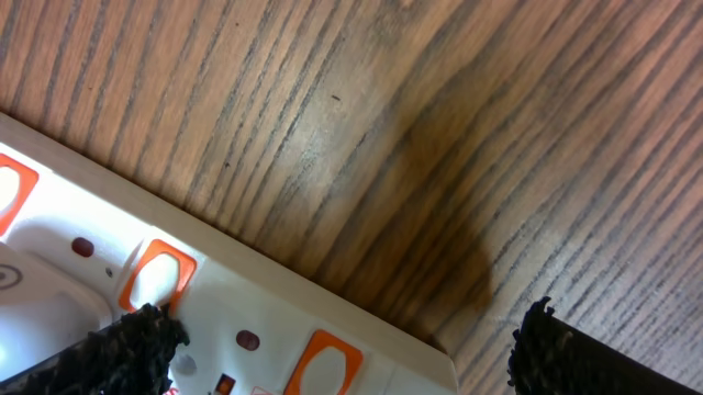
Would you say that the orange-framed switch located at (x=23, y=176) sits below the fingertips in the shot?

no

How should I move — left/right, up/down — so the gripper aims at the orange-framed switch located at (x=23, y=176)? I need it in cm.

9.8 cm left / 3.2 cm up

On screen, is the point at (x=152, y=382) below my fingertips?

yes

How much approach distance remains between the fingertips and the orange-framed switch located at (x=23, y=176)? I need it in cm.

2.7 cm

